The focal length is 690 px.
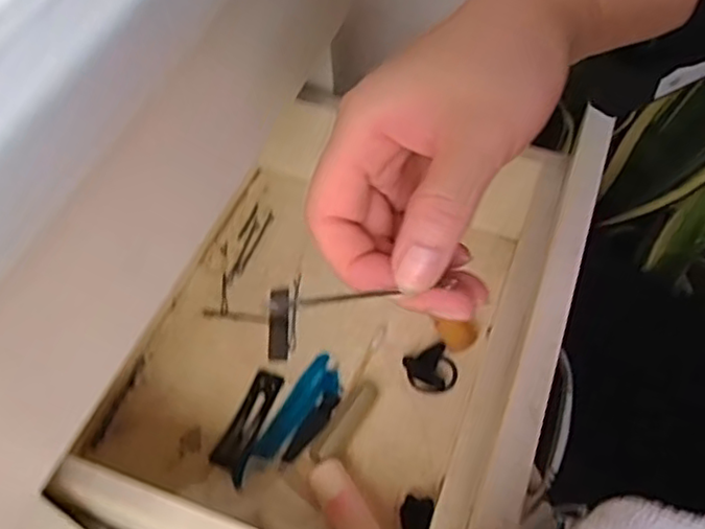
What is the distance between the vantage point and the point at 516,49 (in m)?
0.240

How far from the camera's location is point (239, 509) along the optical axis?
0.377 metres

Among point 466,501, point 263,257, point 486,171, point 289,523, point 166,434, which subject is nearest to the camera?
point 486,171

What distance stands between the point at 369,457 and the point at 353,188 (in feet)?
0.711

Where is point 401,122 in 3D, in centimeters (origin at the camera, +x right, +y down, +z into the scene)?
(1.7, -4.9, 23.8)

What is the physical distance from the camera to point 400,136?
0.795ft

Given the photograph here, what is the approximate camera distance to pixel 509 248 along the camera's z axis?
0.493 meters

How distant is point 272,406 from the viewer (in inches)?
16.78

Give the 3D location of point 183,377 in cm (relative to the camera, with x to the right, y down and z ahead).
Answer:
(-10.7, 7.1, 43.7)

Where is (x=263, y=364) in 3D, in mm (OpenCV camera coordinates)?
(-57, 64, 442)

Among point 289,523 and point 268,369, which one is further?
point 268,369

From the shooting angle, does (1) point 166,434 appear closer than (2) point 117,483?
No

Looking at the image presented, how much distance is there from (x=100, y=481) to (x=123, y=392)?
112 mm

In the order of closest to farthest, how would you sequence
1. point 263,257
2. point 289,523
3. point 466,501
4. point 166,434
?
point 466,501
point 289,523
point 166,434
point 263,257

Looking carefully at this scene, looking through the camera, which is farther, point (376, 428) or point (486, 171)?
point (376, 428)

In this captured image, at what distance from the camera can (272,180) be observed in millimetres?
528

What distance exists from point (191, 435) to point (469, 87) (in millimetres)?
277

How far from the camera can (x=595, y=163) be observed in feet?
1.077

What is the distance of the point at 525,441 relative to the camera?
0.270 meters

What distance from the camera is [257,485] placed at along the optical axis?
38.6cm

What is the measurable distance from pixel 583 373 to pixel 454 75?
0.340 m

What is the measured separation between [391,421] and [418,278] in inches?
8.05

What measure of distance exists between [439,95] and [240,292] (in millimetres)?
269
